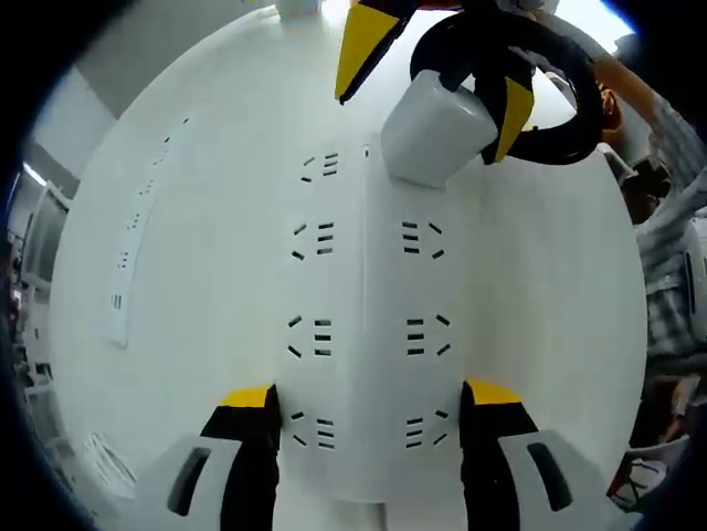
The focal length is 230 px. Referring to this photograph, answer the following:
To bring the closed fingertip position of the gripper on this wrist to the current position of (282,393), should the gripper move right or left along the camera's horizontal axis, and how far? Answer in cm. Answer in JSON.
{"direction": "left", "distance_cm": 3.1}

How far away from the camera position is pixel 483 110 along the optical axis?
0.061 metres

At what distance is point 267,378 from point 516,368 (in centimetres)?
13.9

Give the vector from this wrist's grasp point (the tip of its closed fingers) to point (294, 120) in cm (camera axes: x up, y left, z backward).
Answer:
(16.8, 4.9, -1.5)

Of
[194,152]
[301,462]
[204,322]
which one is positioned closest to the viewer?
[301,462]

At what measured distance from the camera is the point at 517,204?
13.1 cm

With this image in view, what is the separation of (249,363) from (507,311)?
0.144m

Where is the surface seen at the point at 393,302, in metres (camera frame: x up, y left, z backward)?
(-0.009, -0.011, -0.086)

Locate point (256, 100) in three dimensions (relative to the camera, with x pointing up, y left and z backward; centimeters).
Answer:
(15.8, 9.5, -14.6)

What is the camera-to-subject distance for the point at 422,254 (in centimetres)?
9.0

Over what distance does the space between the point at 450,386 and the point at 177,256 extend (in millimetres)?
170

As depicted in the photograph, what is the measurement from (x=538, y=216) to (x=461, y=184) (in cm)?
6.6

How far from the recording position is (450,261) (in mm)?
93

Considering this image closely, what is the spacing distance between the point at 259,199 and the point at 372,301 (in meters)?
0.094

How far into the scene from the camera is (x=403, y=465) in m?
0.073

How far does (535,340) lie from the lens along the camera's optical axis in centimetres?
11.2

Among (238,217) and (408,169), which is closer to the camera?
(408,169)

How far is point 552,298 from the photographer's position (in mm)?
118

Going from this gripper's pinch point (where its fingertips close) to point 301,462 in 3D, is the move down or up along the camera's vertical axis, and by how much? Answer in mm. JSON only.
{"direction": "down", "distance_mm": 28}

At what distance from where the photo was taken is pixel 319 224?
89mm

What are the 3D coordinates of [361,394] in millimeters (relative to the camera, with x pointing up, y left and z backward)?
(-42, 1, -78)

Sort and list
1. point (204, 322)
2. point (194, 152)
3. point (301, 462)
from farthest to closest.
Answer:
point (194, 152)
point (204, 322)
point (301, 462)

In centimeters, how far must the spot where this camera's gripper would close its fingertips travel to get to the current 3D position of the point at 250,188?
12.6

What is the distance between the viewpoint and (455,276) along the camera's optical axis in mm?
93

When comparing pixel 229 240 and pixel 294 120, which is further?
pixel 294 120

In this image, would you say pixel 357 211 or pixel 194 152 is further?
pixel 194 152

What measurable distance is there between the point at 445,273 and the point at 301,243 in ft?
0.195
